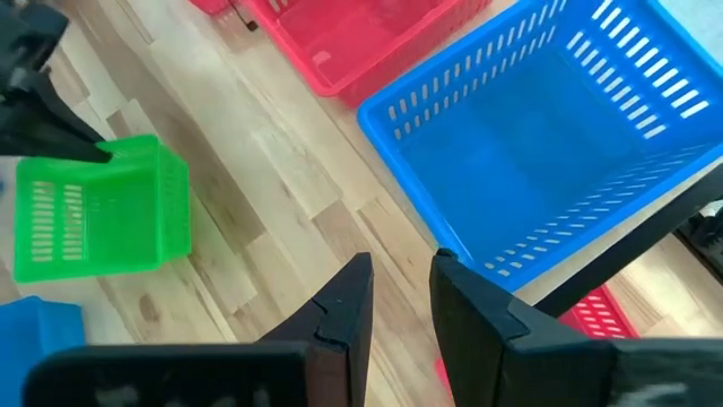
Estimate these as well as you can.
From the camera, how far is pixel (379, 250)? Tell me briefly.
Looks like 37.6 centimeters.
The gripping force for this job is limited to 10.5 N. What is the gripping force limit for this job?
10.5 N
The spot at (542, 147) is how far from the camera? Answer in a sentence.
It's 22.4 centimeters away.
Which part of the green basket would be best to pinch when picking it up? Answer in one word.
Rim
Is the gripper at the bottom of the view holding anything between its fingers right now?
No, nothing between its fingers
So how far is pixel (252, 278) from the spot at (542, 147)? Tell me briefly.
~30.1 centimeters
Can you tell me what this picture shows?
An open black gripper is above a wood-patterned surface with green, blue and red plastic baskets, while another black gripper reaches the green basket at the left.
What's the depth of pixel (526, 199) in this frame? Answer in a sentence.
Its depth is about 22.0 centimeters.
